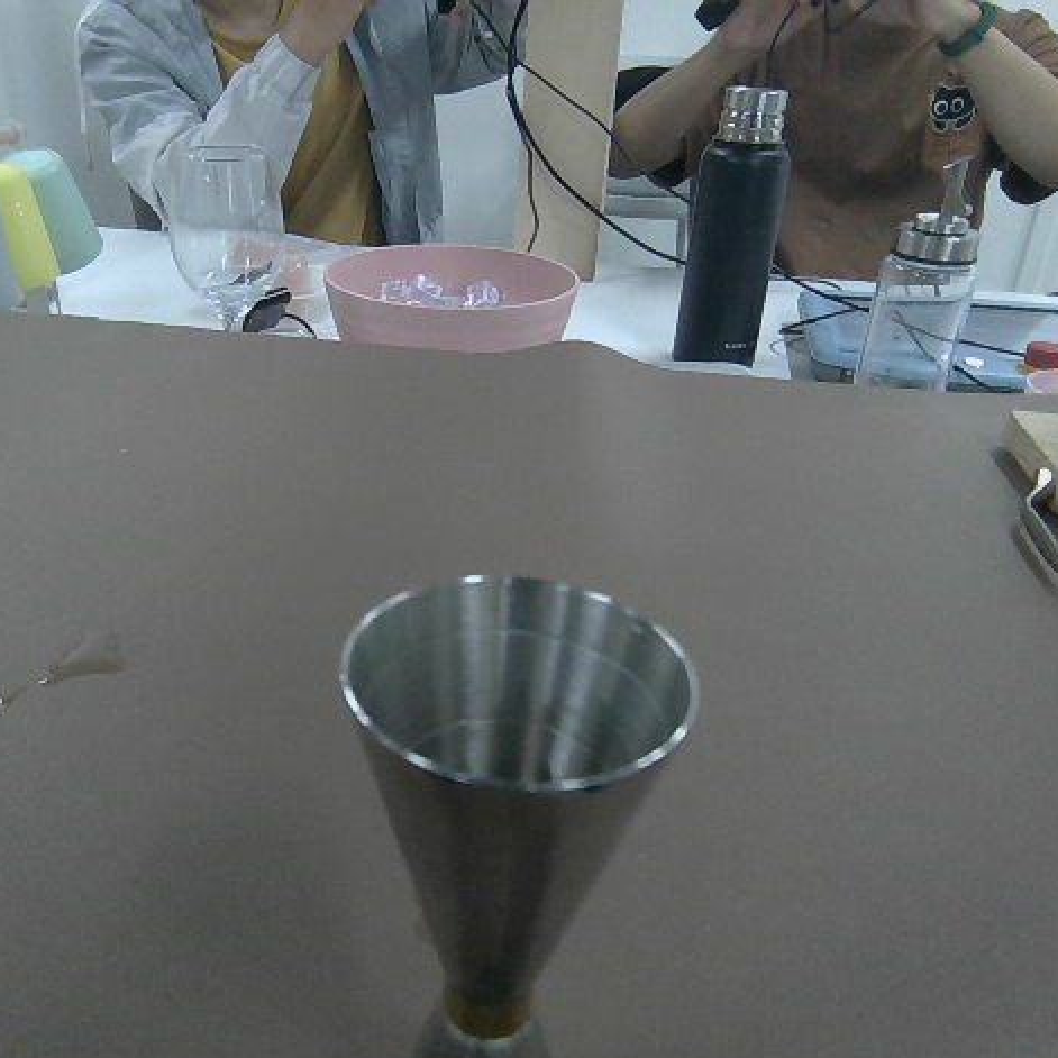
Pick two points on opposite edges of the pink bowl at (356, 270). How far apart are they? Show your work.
Real size ≈ 17.9 cm
Opposite edges: (326, 286), (572, 306)
Size in pixels = √((572 - 326)² + (306 - 286)²) = 247 px
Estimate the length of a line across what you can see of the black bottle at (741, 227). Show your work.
Real size ≈ 7.1 cm
Opposite edges: (692, 219), (778, 233)
Size in pixels = √((778 - 692)² + (233 - 219)²) = 87 px
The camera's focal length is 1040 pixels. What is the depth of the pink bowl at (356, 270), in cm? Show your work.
Depth = focal length · real size / size in pixels = 1040 · 17.9 / 247 = 75.4 cm
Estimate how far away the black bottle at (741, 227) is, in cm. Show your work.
Depth = focal length · real size / size in pixels = 1040 · 7.1 / 87 = 84.9 cm
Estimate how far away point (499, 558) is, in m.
0.402
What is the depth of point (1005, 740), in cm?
31.2
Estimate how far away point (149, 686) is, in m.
0.326
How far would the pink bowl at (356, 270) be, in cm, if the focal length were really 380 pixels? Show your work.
Depth = focal length · real size / size in pixels = 380 · 17.9 / 247 = 27.5 cm
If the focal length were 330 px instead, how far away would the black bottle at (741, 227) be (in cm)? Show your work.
Depth = focal length · real size / size in pixels = 330 · 7.1 / 87 = 26.9 cm
